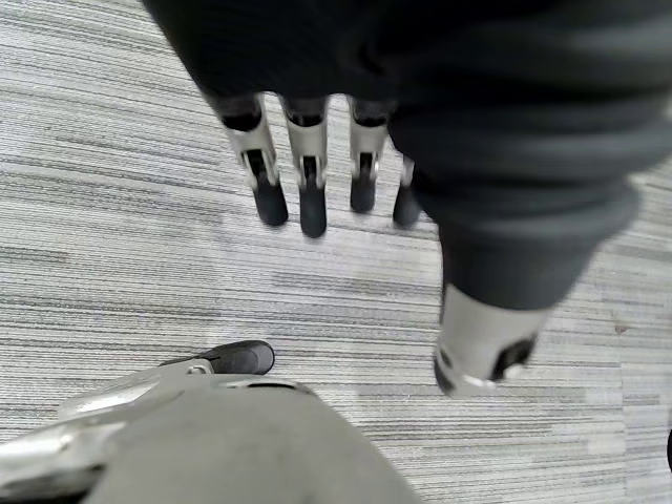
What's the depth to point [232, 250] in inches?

That's 21.5 inches.

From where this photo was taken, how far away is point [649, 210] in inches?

I'd say 32.1 inches.

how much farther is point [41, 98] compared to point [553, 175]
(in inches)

Estimated 18.0 inches.

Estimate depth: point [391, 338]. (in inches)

23.5 inches or so.

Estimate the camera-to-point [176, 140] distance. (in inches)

Around 21.5 inches.

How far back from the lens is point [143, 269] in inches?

Depth: 20.1 inches.

